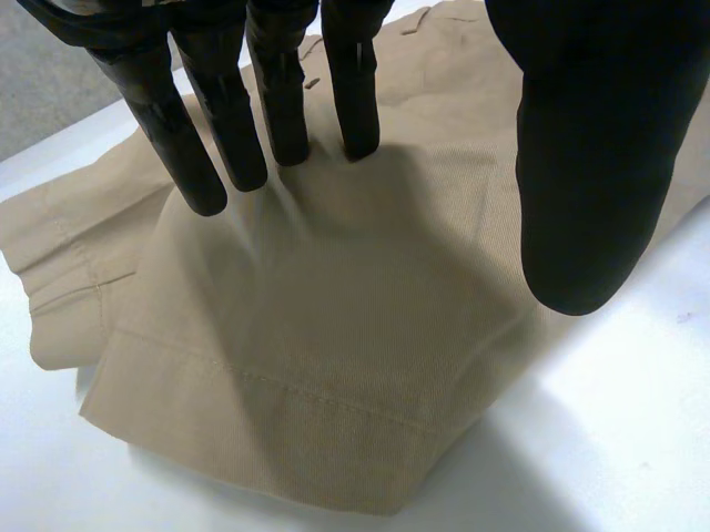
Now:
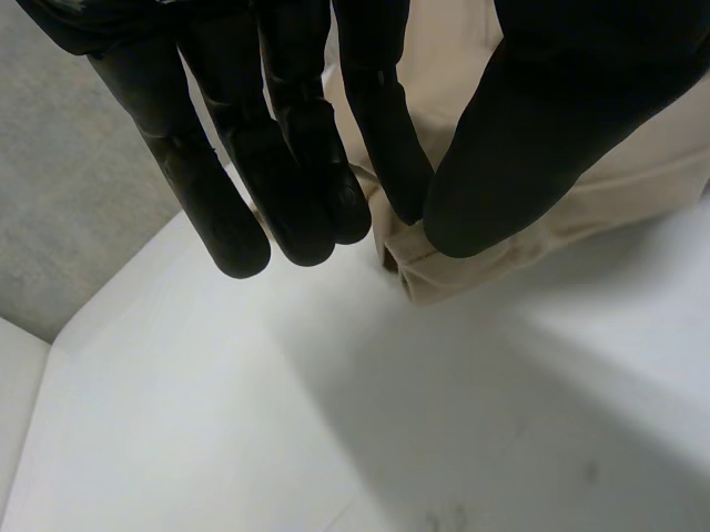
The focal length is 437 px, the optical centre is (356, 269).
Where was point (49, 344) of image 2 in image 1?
out of view
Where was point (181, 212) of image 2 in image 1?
[78, 122]
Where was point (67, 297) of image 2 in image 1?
out of view
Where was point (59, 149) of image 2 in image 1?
out of view
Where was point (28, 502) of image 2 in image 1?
out of view
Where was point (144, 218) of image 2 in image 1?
[41, 119]
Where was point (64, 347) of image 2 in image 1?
out of view
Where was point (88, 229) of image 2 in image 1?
out of view
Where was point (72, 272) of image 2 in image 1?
out of view
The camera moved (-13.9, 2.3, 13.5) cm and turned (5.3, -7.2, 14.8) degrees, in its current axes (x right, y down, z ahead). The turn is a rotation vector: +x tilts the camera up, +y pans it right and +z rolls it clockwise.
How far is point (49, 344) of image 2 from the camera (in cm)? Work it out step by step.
In image 1: out of view, so can't triangulate
Estimated depth ≈ 58.6 cm
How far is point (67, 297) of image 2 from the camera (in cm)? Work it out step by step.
In image 1: out of view, so can't triangulate
Estimated depth ≈ 58.2 cm
